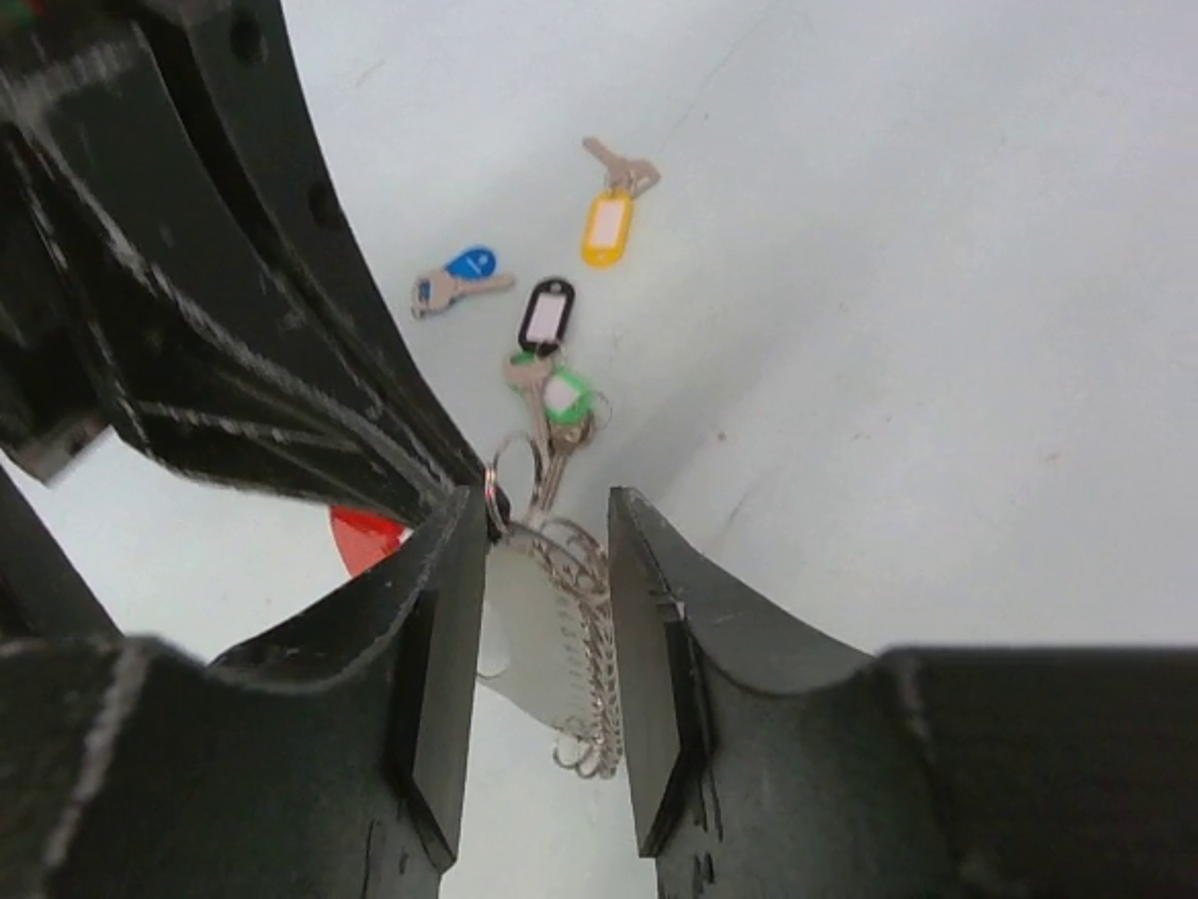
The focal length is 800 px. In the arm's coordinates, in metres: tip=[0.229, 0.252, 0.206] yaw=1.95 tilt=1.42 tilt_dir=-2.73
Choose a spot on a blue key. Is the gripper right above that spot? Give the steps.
Blue key: at (476, 263)
Going straight down, the gripper lands at: (581, 572)
Offset right in the image ≈ -0.076 m
Offset up in the image ≈ 0.221 m
Image right, in the arm's axes = (cos(yaw), sin(yaw)) = (cos(1.95), sin(1.95)) = (-0.370, 0.929)
Image up, in the arm's axes = (-sin(yaw), cos(yaw)) = (-0.929, -0.370)
Move = offset right * image right + offset up * image up = -0.076 * (-0.370, 0.929) + 0.221 * (-0.929, -0.370) = (-0.177, -0.152) m
Goal = tip + move = (0.229, 0.252) + (-0.177, -0.152) = (0.052, 0.100) m
Length of the move = sqrt((-0.177)^2 + (-0.152)^2) = 0.233 m
Lined up (within 0.02 m)? 0.233 >= 0.02, so no
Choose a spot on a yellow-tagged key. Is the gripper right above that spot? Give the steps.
Yellow-tagged key: at (613, 207)
Going straight down, the gripper lands at: (581, 572)
Offset right in the image ≈ -0.002 m
Offset up in the image ≈ 0.245 m
Image right, in the arm's axes = (cos(yaw), sin(yaw)) = (cos(1.95), sin(1.95)) = (-0.370, 0.929)
Image up, in the arm's axes = (-sin(yaw), cos(yaw)) = (-0.929, -0.370)
Move = offset right * image right + offset up * image up = -0.002 * (-0.370, 0.929) + 0.245 * (-0.929, -0.370) = (-0.227, -0.093) m
Goal = tip + move = (0.229, 0.252) + (-0.227, -0.093) = (0.002, 0.159) m
Length of the move = sqrt((-0.227)^2 + (-0.093)^2) = 0.245 m
Lined up (within 0.02 m)? 0.245 >= 0.02, so no
